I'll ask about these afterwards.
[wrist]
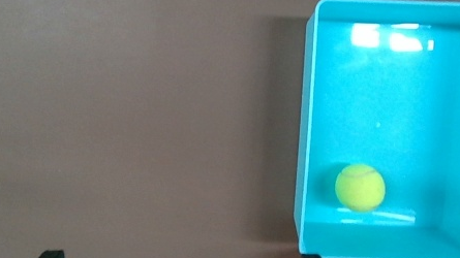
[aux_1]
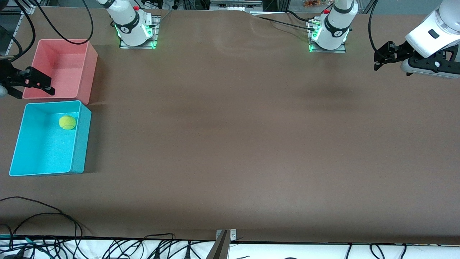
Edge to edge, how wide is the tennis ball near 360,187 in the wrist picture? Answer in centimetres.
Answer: 6.4
